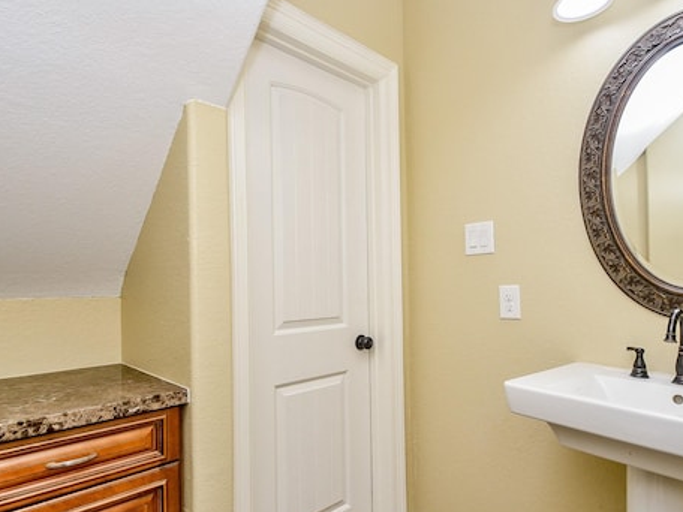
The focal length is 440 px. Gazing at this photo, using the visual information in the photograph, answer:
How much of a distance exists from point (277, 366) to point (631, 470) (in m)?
1.12

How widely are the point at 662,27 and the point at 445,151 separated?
803 mm

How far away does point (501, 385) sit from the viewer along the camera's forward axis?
1.56 metres

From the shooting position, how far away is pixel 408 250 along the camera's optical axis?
1.92 m

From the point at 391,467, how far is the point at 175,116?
152 centimetres

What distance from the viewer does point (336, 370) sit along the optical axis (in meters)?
1.75

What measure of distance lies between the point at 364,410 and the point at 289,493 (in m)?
0.42

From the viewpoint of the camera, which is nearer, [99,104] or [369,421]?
[99,104]

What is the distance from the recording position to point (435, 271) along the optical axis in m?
1.82

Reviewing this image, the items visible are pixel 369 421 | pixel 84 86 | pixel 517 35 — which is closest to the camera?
pixel 84 86

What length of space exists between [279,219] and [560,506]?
1.37 meters

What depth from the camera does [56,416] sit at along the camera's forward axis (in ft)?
3.66

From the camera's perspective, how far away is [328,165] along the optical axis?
1.79 meters

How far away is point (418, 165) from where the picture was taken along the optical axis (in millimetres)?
1895

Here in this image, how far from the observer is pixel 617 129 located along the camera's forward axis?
1264 mm

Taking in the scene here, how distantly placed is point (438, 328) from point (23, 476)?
4.42ft

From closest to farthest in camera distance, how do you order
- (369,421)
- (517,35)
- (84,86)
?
(84,86) → (517,35) → (369,421)

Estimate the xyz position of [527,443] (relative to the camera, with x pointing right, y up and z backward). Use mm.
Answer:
(657, -661, -1469)

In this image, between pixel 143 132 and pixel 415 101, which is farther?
pixel 415 101

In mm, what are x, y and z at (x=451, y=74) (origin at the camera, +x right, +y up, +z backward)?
(450, 730, -1770)

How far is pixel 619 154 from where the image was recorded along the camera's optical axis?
1.26 metres

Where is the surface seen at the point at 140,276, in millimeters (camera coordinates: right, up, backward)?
(-672, -72, -1592)

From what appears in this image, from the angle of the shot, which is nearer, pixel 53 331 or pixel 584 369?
pixel 584 369
